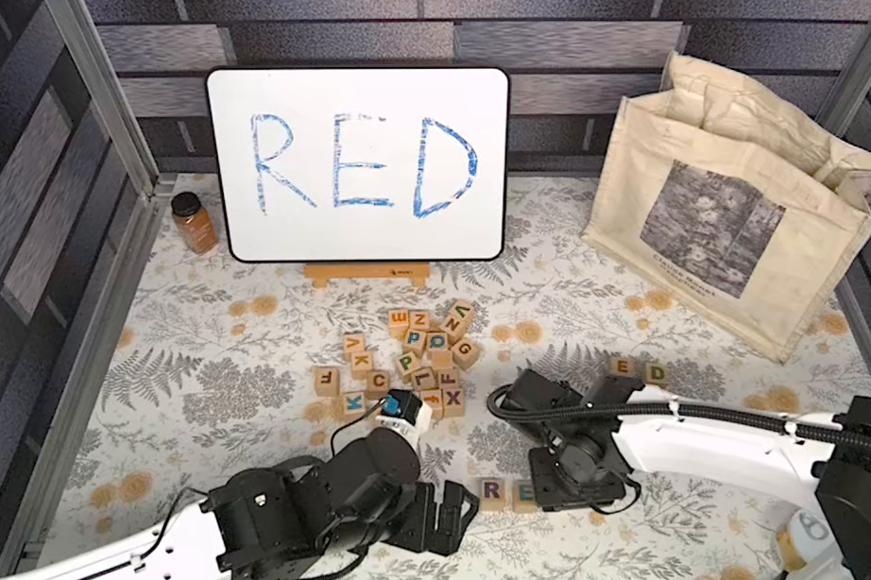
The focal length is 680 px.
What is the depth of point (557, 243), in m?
1.14
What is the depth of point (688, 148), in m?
0.90
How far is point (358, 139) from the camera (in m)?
0.97
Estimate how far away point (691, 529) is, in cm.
85.1
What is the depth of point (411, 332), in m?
1.00
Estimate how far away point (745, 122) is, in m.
0.98
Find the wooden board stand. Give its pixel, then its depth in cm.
(418, 274), 105.8 cm
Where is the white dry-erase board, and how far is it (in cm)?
(320, 163), 98.4 cm
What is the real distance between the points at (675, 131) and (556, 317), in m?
0.33
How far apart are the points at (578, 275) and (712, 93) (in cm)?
33.8
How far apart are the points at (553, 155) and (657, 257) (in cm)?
31.1
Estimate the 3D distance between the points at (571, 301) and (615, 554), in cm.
36.8
